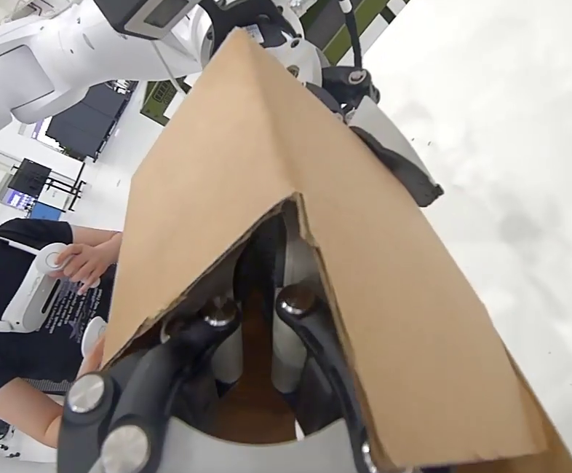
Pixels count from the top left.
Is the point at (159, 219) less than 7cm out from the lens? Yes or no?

no

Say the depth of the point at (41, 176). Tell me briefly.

350cm, roughly.

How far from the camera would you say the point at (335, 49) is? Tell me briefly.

It's roughly 84cm from the lens.

